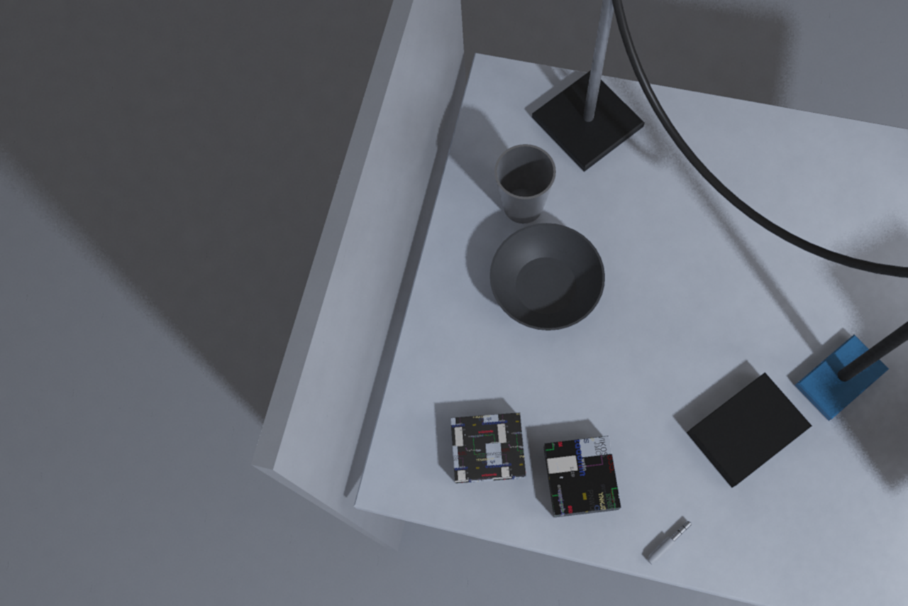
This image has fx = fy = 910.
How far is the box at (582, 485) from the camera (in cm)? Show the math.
Real span ≈ 8.4 cm
Opposite edges: (576, 439), (587, 513)
Apparent span = √((587 - 576)² + (513 - 439)²) = 75 px
Depth = focal length × real span / apparent span = 910 × 8.4 / 75 = 101.9 cm
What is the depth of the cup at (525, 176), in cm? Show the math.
Real span ≈ 9.7 cm
Opposite edges: (518, 144), (536, 218)
Apparent span = √((536 - 518)² + (218 - 144)²) = 76 px
Depth = focal length × real span / apparent span = 910 × 9.7 / 76 = 116.1 cm
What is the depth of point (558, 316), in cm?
112.7
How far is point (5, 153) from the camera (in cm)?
205.5
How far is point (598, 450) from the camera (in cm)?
105.3
